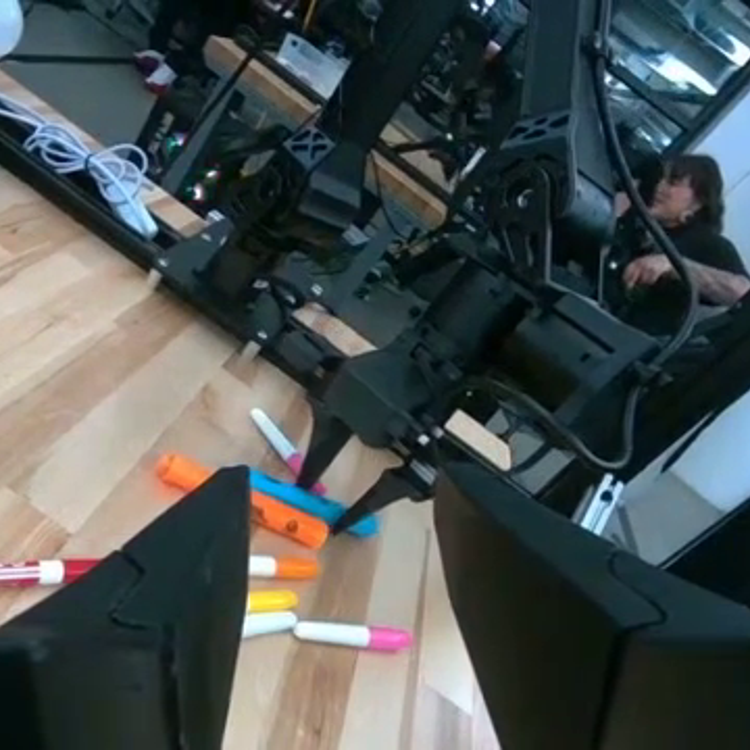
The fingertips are twenty-two centimetres off the work surface.
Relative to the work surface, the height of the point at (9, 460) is zero centimetres.
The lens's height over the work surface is twenty-eight centimetres.
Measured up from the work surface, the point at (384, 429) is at twelve centimetres.
